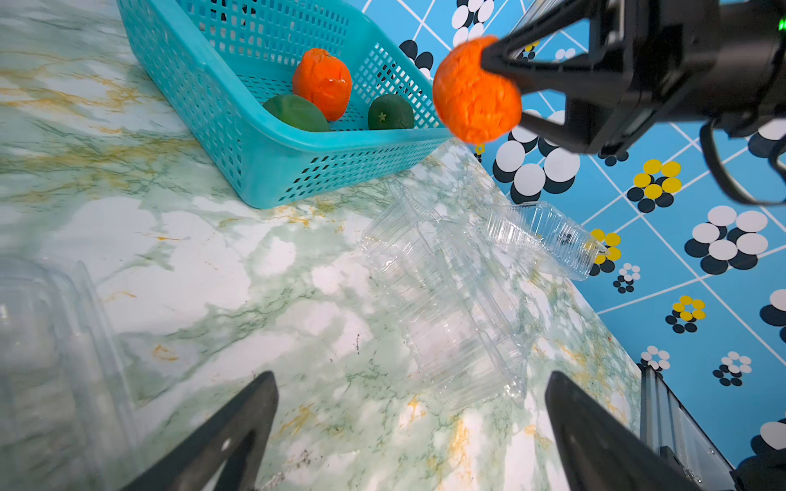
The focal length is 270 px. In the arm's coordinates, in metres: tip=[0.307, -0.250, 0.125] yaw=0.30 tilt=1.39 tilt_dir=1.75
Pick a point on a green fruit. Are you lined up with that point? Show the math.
Green fruit: at (290, 108)
Going straight down, the gripper lands at: (290, 463)
Error right in the picture ≈ -0.098 m
Error up in the picture ≈ 0.211 m
Picture right, in the arm's axes = (cos(yaw), sin(yaw)) = (cos(0.30), sin(0.30)) = (0.955, 0.296)
Picture up, in the arm's axes = (-sin(yaw), cos(yaw)) = (-0.296, 0.955)
Move = error right × picture right + error up × picture up = -0.098 × (0.955, 0.296) + 0.211 × (-0.296, 0.955) = (-0.156, 0.172) m
Goal = tip + move = (0.307, -0.250) + (-0.156, 0.172) = (0.151, -0.078) m
Length of the move = √((-0.156)² + 0.172²) = 0.232 m
Lined up (within 0.02 m)? 0.232 ≥ 0.02, so no
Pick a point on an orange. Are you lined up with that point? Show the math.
Orange: at (476, 97)
Going straight down, the gripper lands at: (290, 463)
Error right in the picture ≈ 0.007 m
Error up in the picture ≈ 0.141 m
Picture right, in the arm's axes = (cos(yaw), sin(yaw)) = (cos(0.30), sin(0.30)) = (0.955, 0.296)
Picture up, in the arm's axes = (-sin(yaw), cos(yaw)) = (-0.296, 0.955)
Move = error right × picture right + error up × picture up = 0.007 × (0.955, 0.296) + 0.141 × (-0.296, 0.955) = (-0.035, 0.137) m
Goal = tip + move = (0.307, -0.250) + (-0.035, 0.137) = (0.272, -0.113) m
Length of the move = √((-0.035)² + 0.137²) = 0.141 m
Lined up (within 0.02 m)? 0.141 ≥ 0.02, so no
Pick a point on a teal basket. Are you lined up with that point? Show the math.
Teal basket: at (186, 31)
Going straight down, the gripper lands at: (290, 463)
Error right in the picture ≈ -0.150 m
Error up in the picture ≈ 0.146 m
Picture right, in the arm's axes = (cos(yaw), sin(yaw)) = (cos(0.30), sin(0.30)) = (0.955, 0.296)
Picture up, in the arm's axes = (-sin(yaw), cos(yaw)) = (-0.296, 0.955)
Move = error right × picture right + error up × picture up = -0.150 × (0.955, 0.296) + 0.146 × (-0.296, 0.955) = (-0.186, 0.095) m
Goal = tip + move = (0.307, -0.250) + (-0.186, 0.095) = (0.121, -0.155) m
Length of the move = √((-0.186)² + 0.095²) = 0.209 m
Lined up (within 0.02 m)? 0.209 ≥ 0.02, so no
